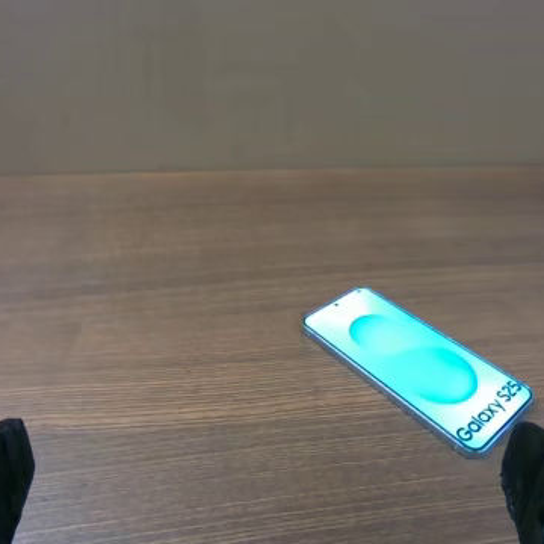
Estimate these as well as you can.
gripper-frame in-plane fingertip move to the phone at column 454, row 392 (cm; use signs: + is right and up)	[+11.1, -12.8]
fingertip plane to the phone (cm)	17.0
